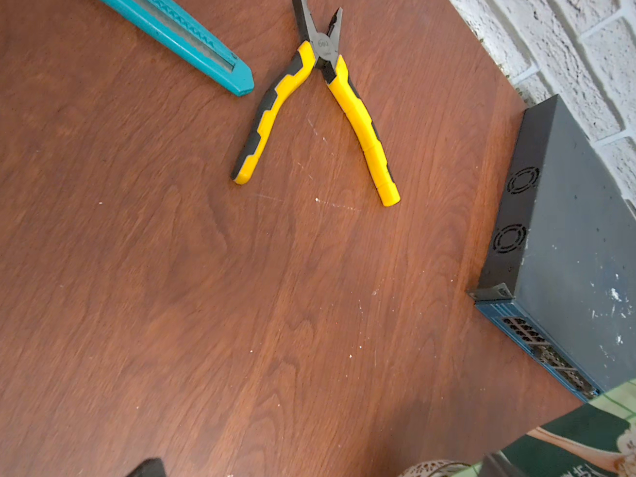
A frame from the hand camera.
Input: Sweeping the gripper from the image's left edge toward its right edge, which object does it meet first, the teal cutter located at (x=204, y=57) or the yellow-black cutter located at (x=317, y=53)?
A) the teal cutter B) the yellow-black cutter
Output: A
Input: Suppose the teal cutter located at (x=204, y=57) is dragged straight away from the yellow-black cutter located at (x=317, y=53). Which way does it move in the camera's view, left or right?
A) left B) right
Output: A
